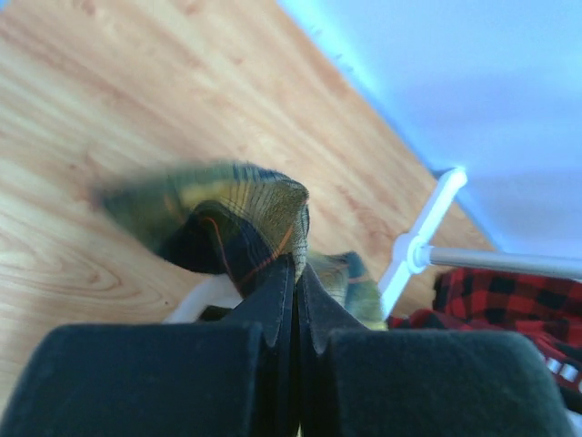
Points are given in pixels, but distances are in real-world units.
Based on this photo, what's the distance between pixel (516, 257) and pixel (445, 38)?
262 mm
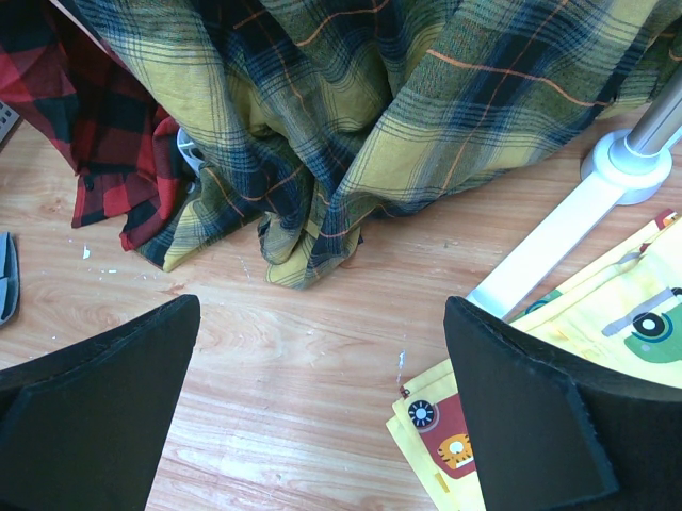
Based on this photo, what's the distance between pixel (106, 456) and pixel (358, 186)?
203 mm
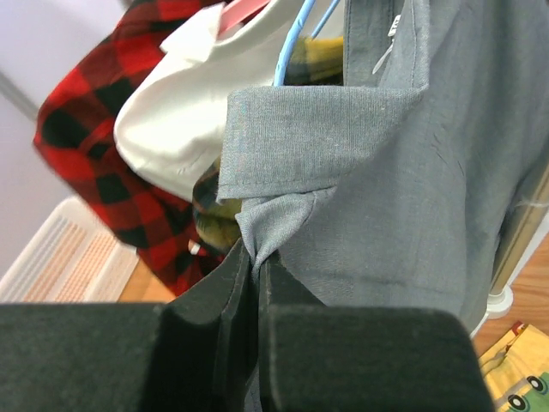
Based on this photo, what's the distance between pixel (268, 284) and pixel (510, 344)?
501 mm
